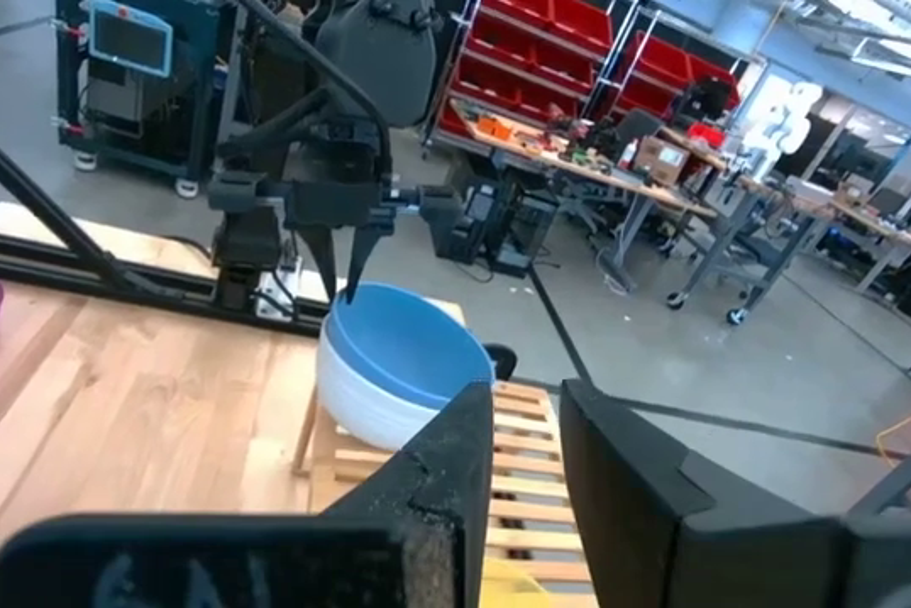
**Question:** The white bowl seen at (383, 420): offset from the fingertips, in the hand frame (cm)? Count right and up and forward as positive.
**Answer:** [-7.2, -15.7, 24.0]

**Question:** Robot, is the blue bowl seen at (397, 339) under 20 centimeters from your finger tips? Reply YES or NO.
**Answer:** NO

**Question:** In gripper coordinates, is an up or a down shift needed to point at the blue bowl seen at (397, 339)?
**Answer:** down

